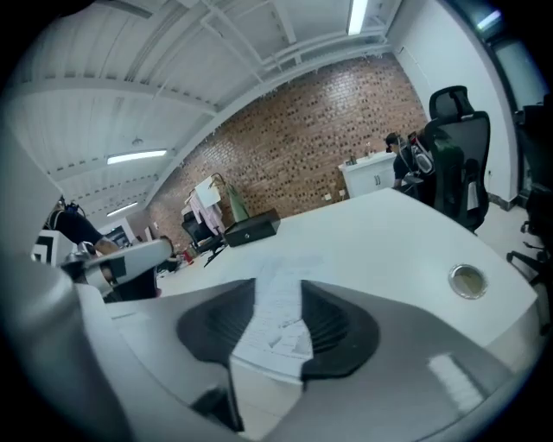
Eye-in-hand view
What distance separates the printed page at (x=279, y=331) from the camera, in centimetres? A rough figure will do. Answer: Approximately 16 cm.
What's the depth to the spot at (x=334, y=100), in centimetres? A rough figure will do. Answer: Roughly 148 cm.
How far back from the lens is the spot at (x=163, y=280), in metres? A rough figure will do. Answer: It's about 2.47 m away.
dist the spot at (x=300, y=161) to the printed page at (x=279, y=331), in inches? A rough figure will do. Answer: Straight line: 85 in.
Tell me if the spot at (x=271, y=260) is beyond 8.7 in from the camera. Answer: yes
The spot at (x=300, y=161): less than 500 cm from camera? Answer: yes
